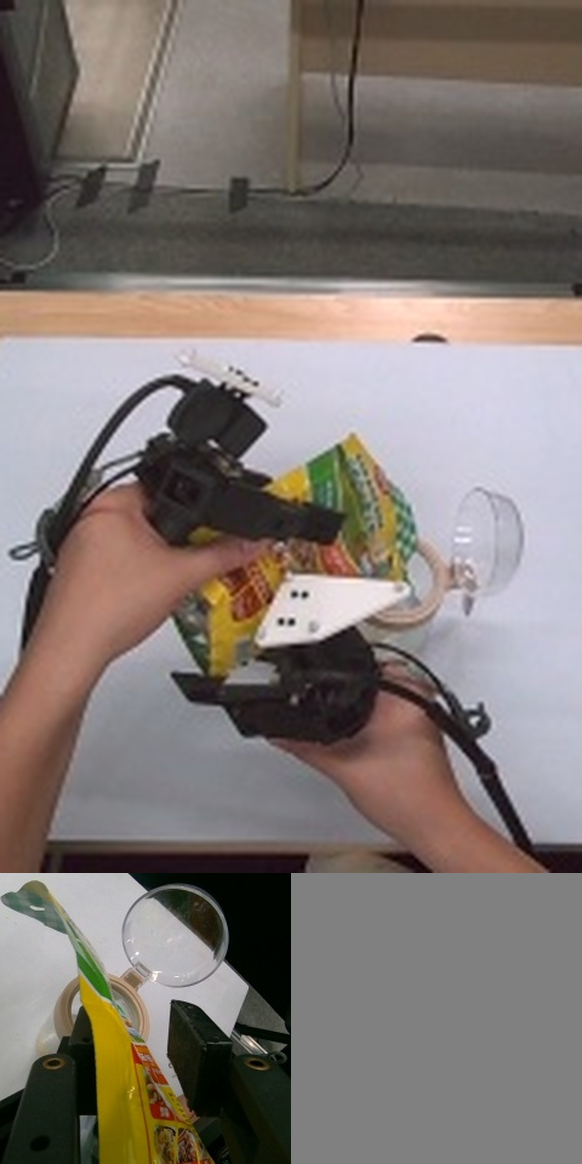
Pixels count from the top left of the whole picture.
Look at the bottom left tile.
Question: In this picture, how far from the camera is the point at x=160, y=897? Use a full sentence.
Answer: The z-distance from the camera to the point at x=160, y=897 is 187 millimetres.

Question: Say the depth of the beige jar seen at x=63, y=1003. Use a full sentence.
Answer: The distance between the camera and the beige jar seen at x=63, y=1003 comes out to 194 millimetres.

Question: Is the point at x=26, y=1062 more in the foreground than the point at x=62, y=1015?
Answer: Nope

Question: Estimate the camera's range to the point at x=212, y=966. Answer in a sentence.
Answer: The distance between the camera and the point at x=212, y=966 comes out to 206 millimetres.

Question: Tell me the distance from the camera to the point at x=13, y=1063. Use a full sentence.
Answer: From the viewpoint of this photo, the point at x=13, y=1063 is 242 millimetres away.

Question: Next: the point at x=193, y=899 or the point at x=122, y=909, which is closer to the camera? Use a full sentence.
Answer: Of the point at x=122, y=909 and the point at x=193, y=899, the one nearer the lens is the point at x=193, y=899.

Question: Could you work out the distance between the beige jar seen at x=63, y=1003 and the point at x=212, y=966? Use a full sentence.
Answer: Taking depth into account, the beige jar seen at x=63, y=1003 and the point at x=212, y=966 are 116 millimetres apart.

